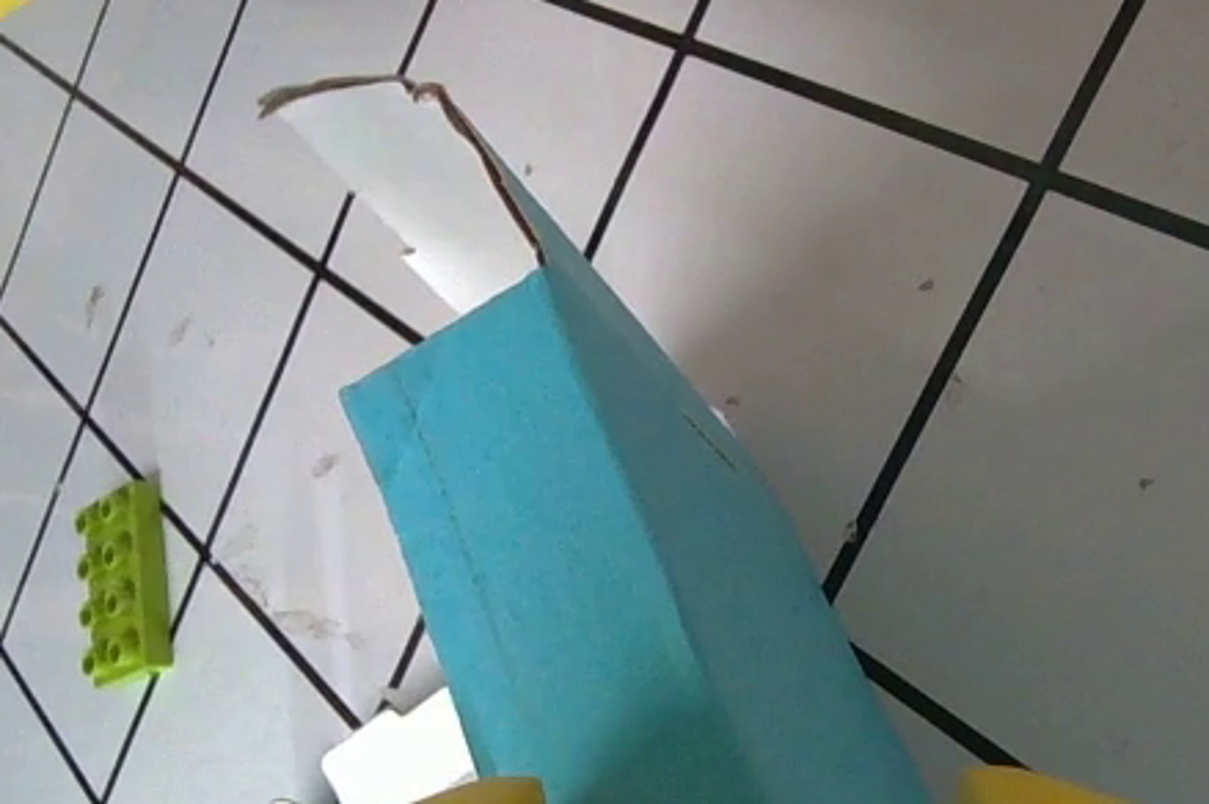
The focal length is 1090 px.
wondering how long the lime-green stud brick is
1) 7.0 inches
2) 2.5 inches
3) 4.2 inches
4) 1.5 inches
2
